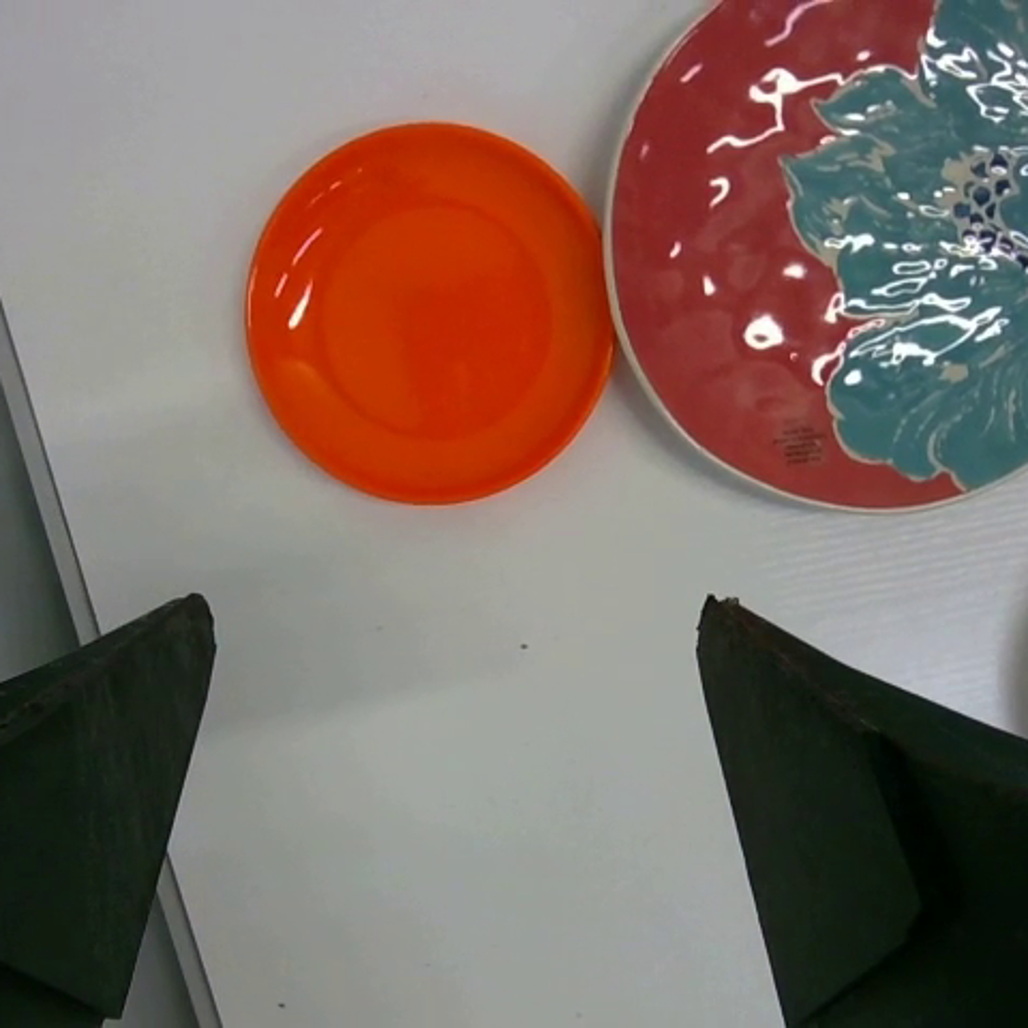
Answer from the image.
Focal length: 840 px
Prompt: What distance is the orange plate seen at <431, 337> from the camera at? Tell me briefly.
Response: The camera is 34.8cm from the orange plate seen at <431, 337>.

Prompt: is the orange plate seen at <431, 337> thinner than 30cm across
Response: Yes.

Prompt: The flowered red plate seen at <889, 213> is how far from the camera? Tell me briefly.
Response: 33.0cm, roughly.

